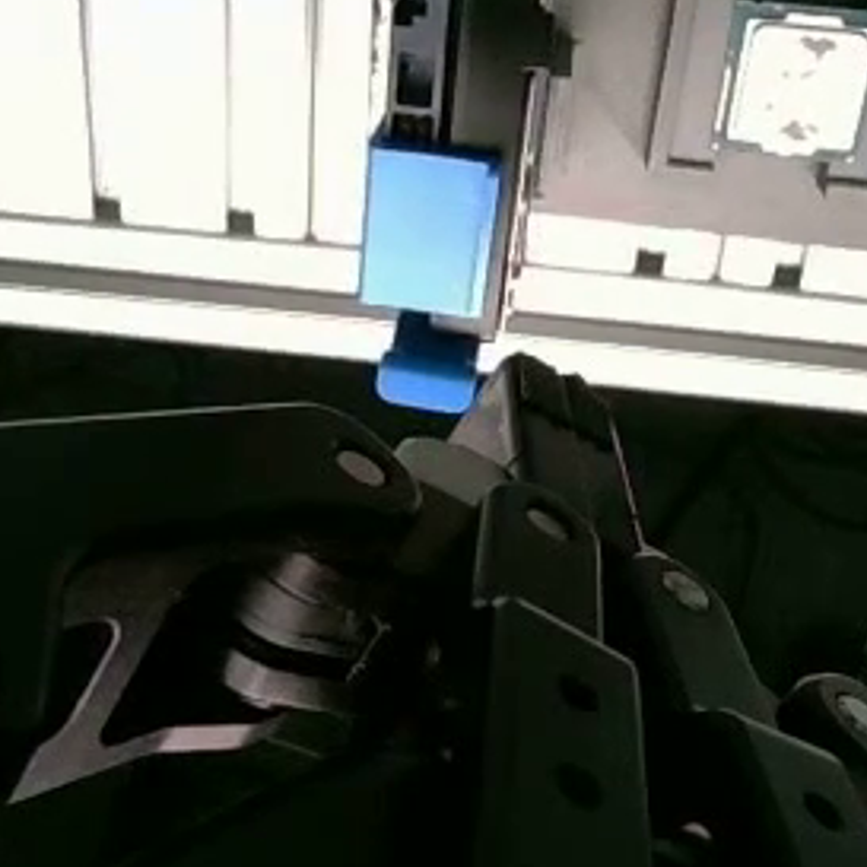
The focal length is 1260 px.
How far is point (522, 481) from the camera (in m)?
0.128
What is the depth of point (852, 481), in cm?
133.7
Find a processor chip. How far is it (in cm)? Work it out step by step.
Location: (801, 65)
Endpoints: (786, 157), (811, 10)
Apparent size = √((811 - 786)² + (157 - 10)²) = 149 px
Physical size ≈ 3.5 cm
Depth = focal length × physical size / apparent size = 1260 × 3.5 / 149 = 29.6 cm
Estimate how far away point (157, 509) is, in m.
0.098
